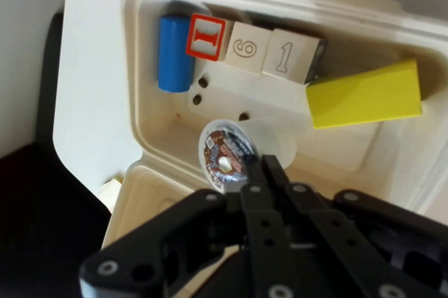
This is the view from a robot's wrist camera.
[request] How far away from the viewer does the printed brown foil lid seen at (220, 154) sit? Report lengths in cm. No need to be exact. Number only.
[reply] 17
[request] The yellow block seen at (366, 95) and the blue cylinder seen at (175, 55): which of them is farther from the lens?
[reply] blue cylinder
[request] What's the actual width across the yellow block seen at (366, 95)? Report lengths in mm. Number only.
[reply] 30
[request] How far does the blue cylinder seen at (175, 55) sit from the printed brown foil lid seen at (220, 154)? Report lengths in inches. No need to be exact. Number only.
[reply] 5
